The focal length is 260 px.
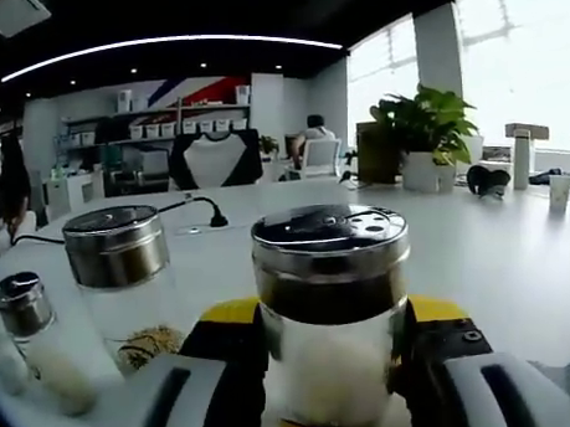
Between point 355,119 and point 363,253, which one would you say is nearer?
point 363,253

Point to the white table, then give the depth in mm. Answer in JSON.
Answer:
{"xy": [528, 260], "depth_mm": 230}

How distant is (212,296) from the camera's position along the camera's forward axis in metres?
0.268

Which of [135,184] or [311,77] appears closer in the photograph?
[135,184]

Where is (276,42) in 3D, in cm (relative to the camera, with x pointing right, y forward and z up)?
(-29.2, 404.0, 305.8)

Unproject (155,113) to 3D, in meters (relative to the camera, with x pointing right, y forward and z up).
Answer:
(-2.635, 4.444, 1.827)

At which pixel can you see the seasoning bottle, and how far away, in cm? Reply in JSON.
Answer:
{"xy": [330, 260], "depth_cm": 7.0}

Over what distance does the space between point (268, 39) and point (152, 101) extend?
2.808 metres

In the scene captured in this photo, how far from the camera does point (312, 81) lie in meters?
5.034

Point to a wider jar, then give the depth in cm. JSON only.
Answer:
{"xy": [117, 250], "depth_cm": 8.9}

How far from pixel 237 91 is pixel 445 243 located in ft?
16.542

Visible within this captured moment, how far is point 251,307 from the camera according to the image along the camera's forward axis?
0.104 metres

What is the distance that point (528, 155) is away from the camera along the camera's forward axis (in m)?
0.604

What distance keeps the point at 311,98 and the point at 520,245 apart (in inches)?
216.49

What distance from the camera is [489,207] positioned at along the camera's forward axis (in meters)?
0.489

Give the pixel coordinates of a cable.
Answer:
(219, 219)

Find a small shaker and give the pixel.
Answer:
(29, 307)

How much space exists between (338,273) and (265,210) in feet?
1.886

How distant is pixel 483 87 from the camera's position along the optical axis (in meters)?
1.701

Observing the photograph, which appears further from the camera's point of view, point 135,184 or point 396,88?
point 135,184

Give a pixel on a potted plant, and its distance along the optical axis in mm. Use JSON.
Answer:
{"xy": [426, 135], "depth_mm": 712}

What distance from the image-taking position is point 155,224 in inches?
4.25

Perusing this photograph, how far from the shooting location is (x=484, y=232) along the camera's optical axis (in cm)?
35.5
